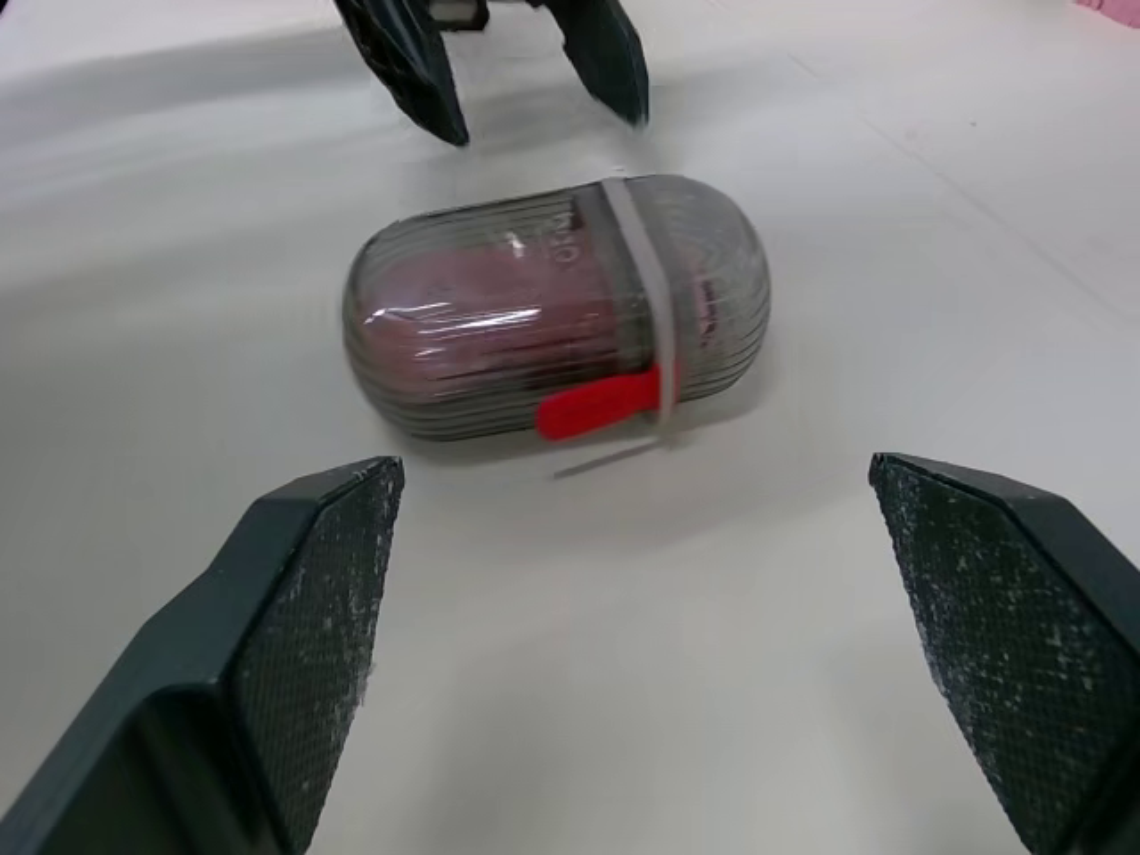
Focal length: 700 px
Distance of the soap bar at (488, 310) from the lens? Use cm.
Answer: 17.2 cm or so.
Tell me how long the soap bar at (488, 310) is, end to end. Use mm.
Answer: About 111 mm.
